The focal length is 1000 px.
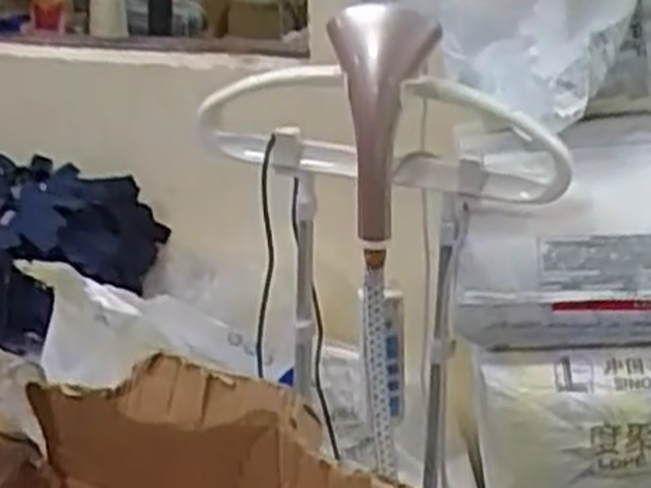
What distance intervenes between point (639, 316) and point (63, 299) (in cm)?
70.2

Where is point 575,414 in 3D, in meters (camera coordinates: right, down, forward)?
(0.282, 0.192, 1.105)

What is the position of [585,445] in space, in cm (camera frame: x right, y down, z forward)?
(29.7, 23.0, 112.1)

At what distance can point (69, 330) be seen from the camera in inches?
52.09

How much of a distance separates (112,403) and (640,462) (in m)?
0.60

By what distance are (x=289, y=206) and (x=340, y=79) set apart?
0.23 meters

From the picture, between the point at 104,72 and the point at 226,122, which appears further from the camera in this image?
the point at 104,72

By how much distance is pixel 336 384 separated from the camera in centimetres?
155.7

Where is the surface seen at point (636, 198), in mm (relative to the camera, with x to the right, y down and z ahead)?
(355, -52, 1117)

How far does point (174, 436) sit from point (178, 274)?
67.6 centimetres

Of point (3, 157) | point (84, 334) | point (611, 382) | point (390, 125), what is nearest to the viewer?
point (390, 125)

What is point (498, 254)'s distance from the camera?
110.8 centimetres

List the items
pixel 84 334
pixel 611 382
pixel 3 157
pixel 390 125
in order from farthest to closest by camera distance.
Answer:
pixel 3 157
pixel 84 334
pixel 611 382
pixel 390 125

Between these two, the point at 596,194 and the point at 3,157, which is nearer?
the point at 596,194

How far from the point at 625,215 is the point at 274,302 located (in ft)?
1.92

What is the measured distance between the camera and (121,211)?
146.5 cm

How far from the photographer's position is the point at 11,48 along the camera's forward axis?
1.41 meters

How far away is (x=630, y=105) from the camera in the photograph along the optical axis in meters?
1.27

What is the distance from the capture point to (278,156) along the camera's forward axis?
1.10 meters

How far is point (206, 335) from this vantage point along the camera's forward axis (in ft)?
4.27

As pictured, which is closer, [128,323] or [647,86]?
[128,323]

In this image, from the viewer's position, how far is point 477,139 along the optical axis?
1379 mm

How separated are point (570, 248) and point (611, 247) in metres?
0.05
